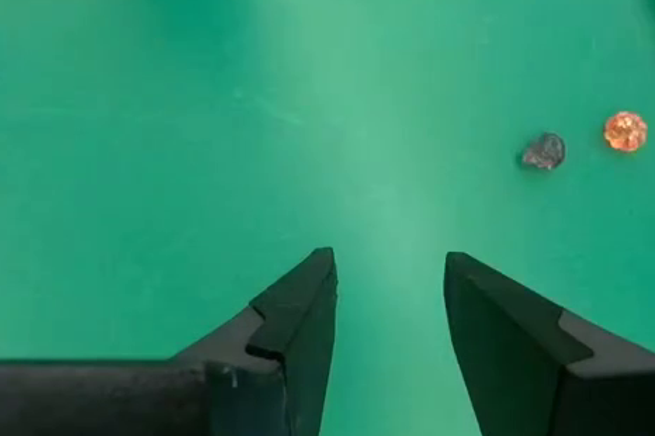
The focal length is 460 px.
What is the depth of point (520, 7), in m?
0.304
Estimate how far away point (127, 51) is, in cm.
28.5
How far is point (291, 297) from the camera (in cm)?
7.9
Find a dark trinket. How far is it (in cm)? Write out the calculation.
Location: (541, 152)
Opposite edges: (522, 151), (565, 151)
Size in the image = 565 - 522 = 43 px
True size ≈ 2.5 cm
Distance = focal length * true size / size in the image = 460 * 2.5 / 43 = 26.7 cm
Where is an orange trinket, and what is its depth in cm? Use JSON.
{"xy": [626, 132], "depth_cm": 28.1}
